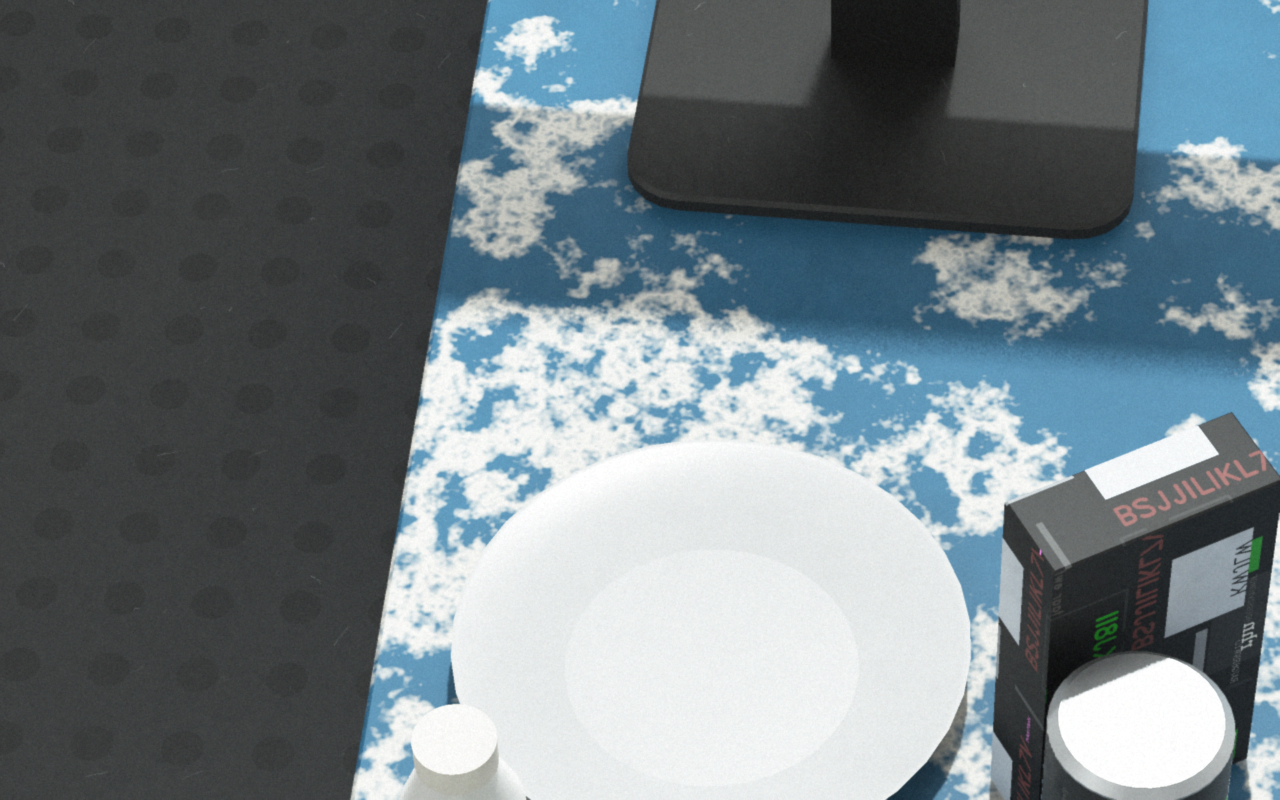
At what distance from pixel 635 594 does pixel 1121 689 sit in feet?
0.831

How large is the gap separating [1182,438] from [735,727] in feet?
0.763

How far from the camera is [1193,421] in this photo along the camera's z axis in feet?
5.497

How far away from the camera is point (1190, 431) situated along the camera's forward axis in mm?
1451

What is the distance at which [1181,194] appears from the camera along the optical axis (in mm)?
1758

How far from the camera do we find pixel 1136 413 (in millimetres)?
1679

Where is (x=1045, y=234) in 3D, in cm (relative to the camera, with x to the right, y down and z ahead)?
(17.3, -7.1, 174.1)

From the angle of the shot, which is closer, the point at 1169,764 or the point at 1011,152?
the point at 1169,764

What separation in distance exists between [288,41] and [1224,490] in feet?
4.638

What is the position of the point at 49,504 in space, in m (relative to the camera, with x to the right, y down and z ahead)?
(-0.362, 0.064, 2.493)

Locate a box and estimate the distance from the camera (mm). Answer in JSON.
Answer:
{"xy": [1134, 580], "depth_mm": 1439}

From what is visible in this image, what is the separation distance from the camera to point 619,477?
1.644 m

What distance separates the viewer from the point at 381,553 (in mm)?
2459

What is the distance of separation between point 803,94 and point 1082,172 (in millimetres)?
130

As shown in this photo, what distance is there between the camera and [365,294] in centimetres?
259.6

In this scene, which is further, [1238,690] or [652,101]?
[652,101]

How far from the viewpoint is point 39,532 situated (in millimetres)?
2479
